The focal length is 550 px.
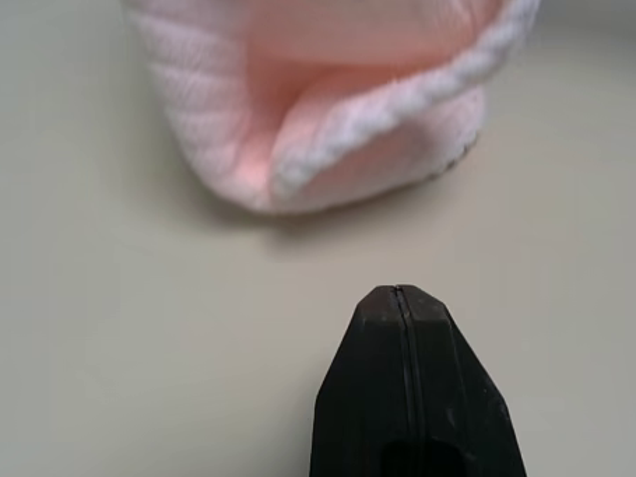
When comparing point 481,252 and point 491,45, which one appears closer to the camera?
point 491,45

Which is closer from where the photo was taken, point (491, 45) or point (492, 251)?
point (491, 45)

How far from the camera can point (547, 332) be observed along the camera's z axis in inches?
7.43

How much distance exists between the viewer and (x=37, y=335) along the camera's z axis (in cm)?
20.5

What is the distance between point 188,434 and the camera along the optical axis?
173 millimetres

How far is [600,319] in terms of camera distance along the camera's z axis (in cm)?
19.1

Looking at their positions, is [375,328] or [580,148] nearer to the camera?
[375,328]

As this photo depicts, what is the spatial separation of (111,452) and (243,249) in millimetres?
89

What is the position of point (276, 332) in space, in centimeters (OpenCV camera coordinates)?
(-1.5, 3.4, 19.7)

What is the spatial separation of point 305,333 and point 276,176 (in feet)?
0.183

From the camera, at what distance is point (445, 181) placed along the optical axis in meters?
0.246

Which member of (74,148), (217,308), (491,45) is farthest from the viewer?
(74,148)

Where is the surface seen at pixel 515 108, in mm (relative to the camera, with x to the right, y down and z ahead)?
(102, -67, 282)

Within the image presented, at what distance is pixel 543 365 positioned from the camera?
18.0 centimetres

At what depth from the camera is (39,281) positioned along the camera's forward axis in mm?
224

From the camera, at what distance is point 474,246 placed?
0.218m

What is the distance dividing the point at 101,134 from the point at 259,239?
0.121 meters

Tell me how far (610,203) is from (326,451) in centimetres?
20.1

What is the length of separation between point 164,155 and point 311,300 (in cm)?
11.9

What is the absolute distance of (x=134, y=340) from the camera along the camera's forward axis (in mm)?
200

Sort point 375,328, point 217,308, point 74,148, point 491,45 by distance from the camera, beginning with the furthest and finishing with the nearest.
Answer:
point 74,148, point 217,308, point 491,45, point 375,328

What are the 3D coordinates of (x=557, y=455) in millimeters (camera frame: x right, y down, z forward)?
(71, 65, 160)

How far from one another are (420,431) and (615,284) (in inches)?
6.11
